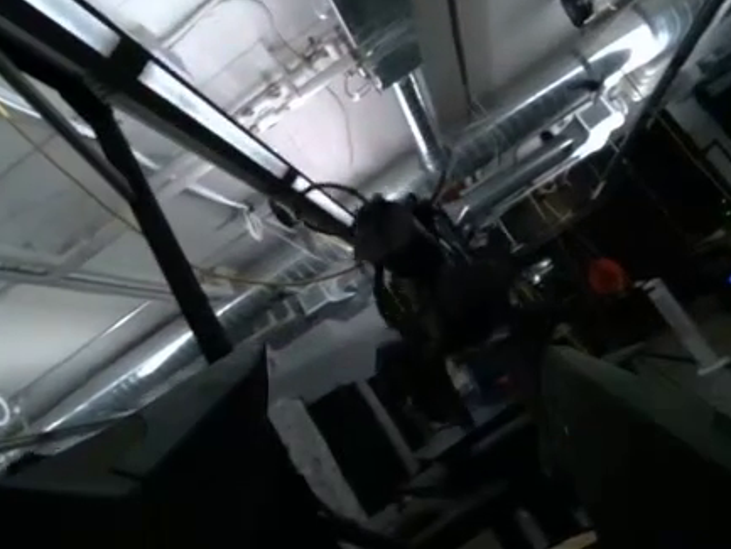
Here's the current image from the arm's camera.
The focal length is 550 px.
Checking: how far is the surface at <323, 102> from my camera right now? 3365 millimeters
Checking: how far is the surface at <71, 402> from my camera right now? 4283 millimeters
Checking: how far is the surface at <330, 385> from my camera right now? 4995 millimeters
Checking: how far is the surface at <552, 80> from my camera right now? 4311 millimeters
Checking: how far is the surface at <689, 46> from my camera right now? 3999 millimeters
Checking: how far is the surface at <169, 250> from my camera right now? 809 millimeters
